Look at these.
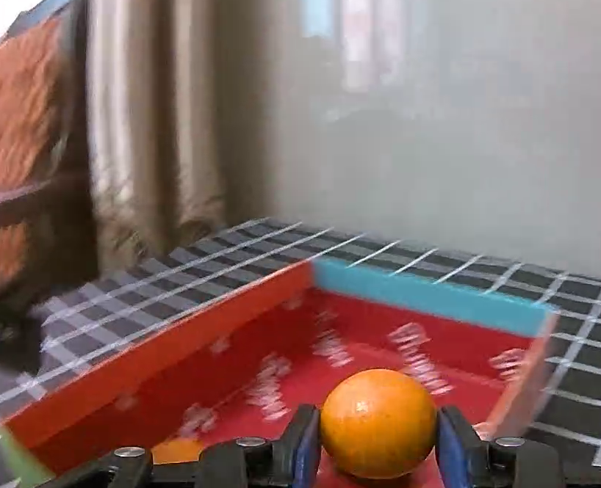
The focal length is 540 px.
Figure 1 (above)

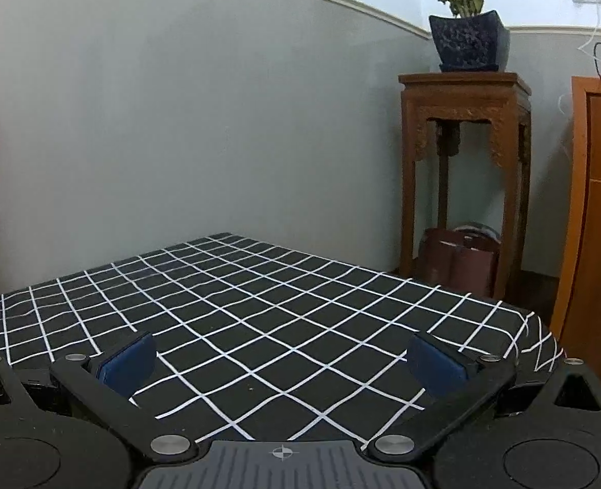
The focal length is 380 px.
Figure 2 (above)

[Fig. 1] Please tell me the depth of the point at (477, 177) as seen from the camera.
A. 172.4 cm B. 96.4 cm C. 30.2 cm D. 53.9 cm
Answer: D
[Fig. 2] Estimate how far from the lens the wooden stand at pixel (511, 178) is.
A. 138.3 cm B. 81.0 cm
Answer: B
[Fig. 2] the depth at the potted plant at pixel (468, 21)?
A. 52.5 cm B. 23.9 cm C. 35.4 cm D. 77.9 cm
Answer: D
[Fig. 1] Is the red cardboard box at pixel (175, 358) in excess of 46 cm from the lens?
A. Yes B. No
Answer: B
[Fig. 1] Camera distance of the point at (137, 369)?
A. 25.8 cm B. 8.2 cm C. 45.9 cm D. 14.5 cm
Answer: A
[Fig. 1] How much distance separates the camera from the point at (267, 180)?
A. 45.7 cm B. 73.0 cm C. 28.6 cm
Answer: B
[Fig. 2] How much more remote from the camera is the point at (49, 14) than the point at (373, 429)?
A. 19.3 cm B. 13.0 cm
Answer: A
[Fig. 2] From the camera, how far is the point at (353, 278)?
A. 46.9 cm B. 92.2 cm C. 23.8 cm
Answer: A
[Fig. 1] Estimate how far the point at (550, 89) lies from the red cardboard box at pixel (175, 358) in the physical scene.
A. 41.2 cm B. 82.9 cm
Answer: A
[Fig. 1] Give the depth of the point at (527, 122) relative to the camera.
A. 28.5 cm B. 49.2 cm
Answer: B
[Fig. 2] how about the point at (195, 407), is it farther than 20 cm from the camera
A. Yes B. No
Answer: A
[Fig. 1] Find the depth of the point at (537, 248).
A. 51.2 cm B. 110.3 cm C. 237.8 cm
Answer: A
